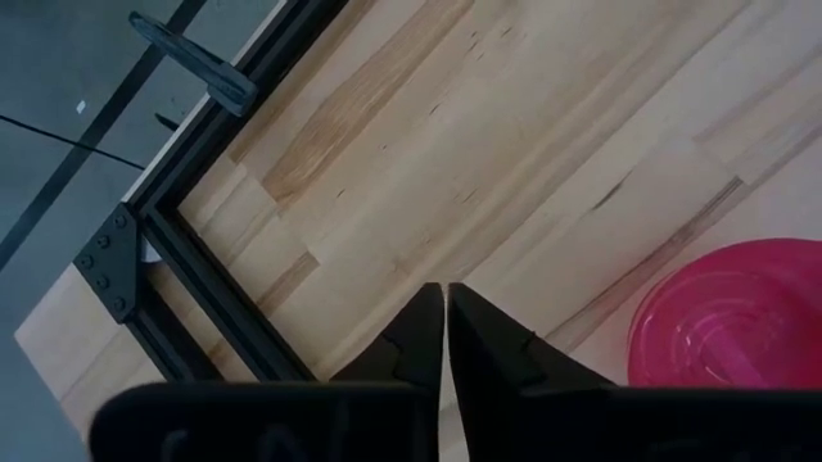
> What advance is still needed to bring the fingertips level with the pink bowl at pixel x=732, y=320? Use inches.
Something like 3.5 inches.
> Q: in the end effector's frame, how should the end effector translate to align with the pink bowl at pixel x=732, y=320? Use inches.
Shift 6.1 inches right and 2.3 inches down.
